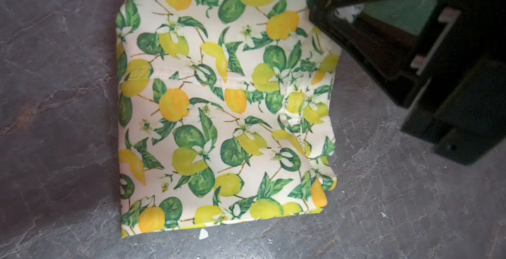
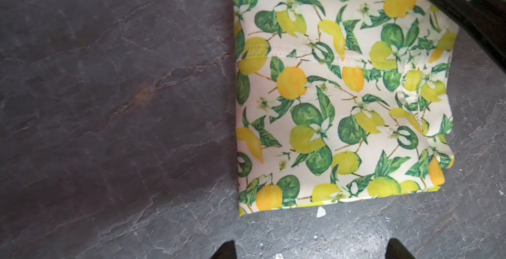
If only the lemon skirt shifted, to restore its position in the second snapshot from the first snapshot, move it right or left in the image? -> right
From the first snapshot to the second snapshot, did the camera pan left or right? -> left
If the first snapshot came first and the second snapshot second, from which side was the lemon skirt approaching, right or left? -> left
